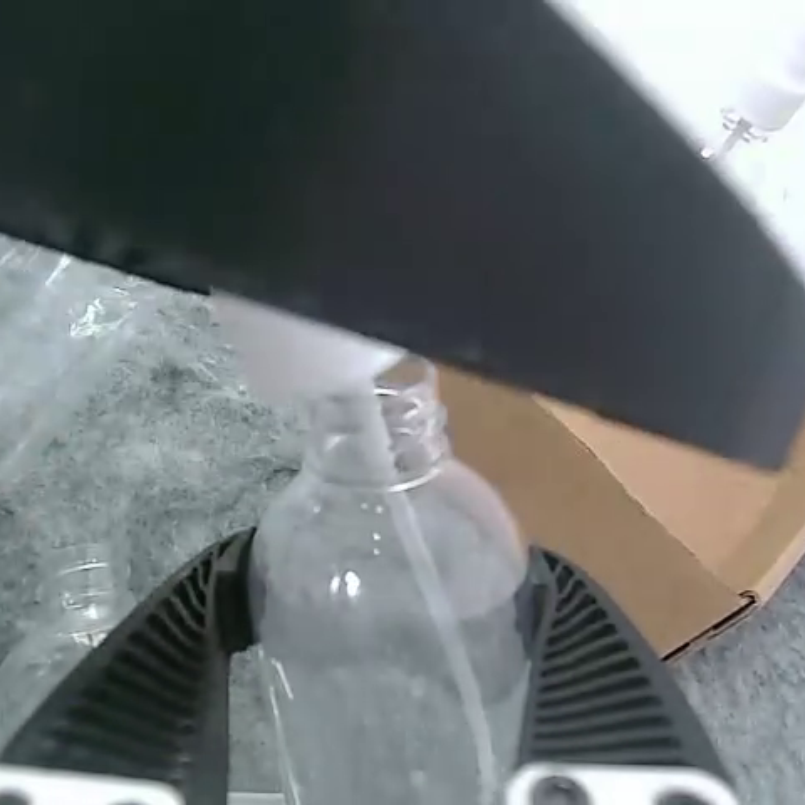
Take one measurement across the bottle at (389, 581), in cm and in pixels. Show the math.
Actual span ≈ 4.2 cm
Edge pixels: (250, 581), (527, 581)
Span in pixels = 527 - 250 = 277 px
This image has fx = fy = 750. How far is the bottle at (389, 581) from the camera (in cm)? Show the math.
Depth = focal length * actual span / span in pixels = 750 * 4.2 / 277 = 11.4 cm
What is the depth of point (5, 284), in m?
0.245
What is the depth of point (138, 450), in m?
0.224
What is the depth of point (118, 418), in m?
0.229
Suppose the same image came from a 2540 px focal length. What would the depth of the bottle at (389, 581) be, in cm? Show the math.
Depth = focal length * actual span / span in pixels = 2540 * 4.2 / 277 = 38.5 cm
